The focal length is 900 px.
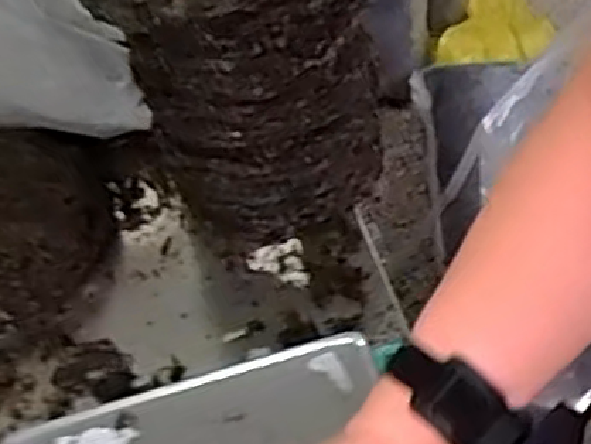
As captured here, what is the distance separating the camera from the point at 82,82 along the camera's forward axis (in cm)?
88.9

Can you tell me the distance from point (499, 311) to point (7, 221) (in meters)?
0.556

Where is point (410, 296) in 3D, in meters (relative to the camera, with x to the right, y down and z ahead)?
(0.202, 0.130, 1.553)

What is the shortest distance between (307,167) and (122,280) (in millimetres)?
210

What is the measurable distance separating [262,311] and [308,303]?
1.69 inches

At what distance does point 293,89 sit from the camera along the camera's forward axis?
28.84 inches

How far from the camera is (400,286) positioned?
5.176 ft

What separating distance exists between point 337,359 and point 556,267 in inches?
7.49

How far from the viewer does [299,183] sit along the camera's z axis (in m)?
0.806

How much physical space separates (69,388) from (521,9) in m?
1.387

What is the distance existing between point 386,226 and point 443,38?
0.405 m

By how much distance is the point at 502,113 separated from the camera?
4.452ft

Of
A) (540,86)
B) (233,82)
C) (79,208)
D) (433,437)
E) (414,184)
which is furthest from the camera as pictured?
(414,184)

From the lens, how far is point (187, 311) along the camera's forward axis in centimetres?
83.9

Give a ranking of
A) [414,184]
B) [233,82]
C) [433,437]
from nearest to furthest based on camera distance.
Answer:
[433,437], [233,82], [414,184]

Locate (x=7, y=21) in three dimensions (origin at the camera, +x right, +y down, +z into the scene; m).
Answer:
(-0.256, -0.180, 0.849)

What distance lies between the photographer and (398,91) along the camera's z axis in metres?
1.716

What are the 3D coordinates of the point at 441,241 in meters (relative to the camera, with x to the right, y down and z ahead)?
(0.246, 0.032, 1.487)

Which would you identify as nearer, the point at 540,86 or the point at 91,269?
the point at 91,269

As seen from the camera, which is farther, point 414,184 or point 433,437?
point 414,184

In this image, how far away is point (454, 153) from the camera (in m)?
1.436

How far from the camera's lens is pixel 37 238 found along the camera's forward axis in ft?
2.711

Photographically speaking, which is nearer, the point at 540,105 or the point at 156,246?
the point at 156,246
